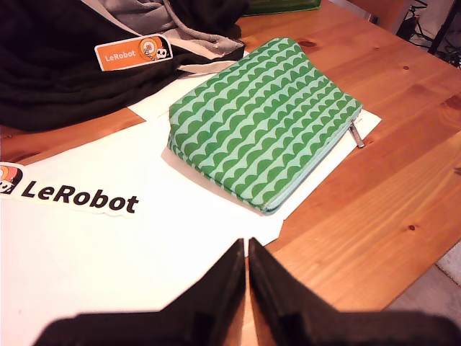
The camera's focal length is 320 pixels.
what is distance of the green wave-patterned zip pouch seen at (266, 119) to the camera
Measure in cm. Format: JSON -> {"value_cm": 34.0}
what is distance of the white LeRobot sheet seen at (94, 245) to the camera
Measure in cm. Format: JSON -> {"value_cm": 28.5}
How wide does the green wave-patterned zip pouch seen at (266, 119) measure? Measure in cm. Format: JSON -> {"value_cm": 14.3}
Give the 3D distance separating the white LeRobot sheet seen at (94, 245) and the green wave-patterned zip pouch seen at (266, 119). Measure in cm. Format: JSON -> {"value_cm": 20.4}
